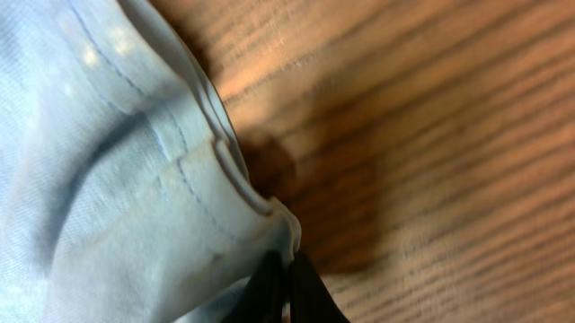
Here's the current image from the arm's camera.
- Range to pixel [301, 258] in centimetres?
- 8.4 centimetres
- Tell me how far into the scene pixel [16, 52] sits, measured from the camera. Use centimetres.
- 8.8 centimetres
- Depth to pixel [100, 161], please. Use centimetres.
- 9.0 centimetres
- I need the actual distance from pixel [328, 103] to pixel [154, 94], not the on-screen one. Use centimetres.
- 5.0 centimetres
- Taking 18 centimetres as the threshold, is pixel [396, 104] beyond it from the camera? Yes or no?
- no
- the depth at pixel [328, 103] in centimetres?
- 8.5 centimetres
